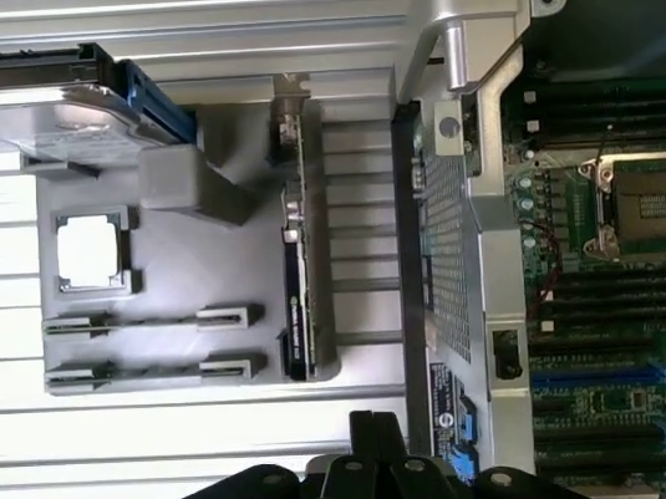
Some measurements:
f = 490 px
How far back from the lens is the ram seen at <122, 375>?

Close to 36.0 cm.

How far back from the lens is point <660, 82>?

Close to 34.3 cm.

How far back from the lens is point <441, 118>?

Close to 21.2 cm.

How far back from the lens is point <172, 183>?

Close to 22.4 cm.

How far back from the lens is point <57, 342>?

Close to 36.4 cm.

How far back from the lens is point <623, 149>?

Close to 34.4 cm.

